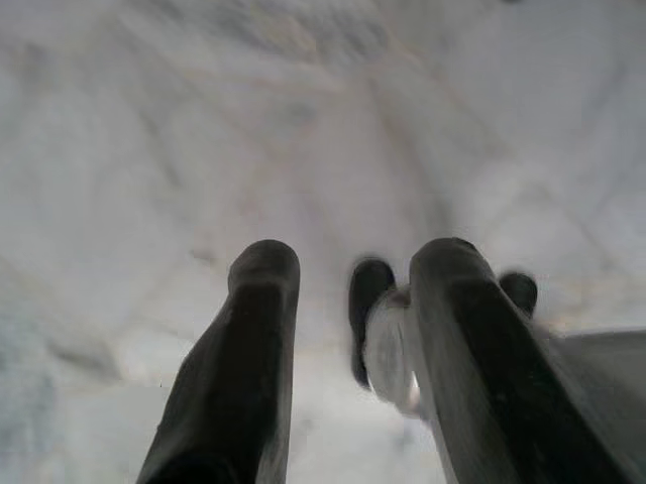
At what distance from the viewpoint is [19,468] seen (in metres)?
0.619

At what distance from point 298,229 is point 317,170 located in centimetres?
9.0

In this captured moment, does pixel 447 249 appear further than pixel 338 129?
No

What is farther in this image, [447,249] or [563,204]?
[563,204]

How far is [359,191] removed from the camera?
1.967 feet

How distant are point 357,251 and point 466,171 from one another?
199 mm

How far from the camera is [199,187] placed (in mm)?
597

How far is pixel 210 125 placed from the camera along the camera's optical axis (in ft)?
1.940

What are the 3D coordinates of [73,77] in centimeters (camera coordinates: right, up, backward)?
(-36.9, 24.0, -59.1)

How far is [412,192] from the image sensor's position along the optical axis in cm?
60.1

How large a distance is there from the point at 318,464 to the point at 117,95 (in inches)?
24.67

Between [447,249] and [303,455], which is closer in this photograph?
[447,249]

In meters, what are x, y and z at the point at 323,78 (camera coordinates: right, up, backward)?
(-0.004, 0.237, -0.590)

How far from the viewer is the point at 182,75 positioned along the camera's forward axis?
1.929 ft

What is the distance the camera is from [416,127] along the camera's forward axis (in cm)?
59.6

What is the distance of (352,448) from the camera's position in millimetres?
622

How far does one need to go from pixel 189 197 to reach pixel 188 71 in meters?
0.182

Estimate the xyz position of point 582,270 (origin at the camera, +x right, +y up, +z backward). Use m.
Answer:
(0.389, -0.044, -0.617)

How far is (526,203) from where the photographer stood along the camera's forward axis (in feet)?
1.992

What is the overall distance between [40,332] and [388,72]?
64.1cm

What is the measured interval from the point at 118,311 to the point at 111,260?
7.6cm
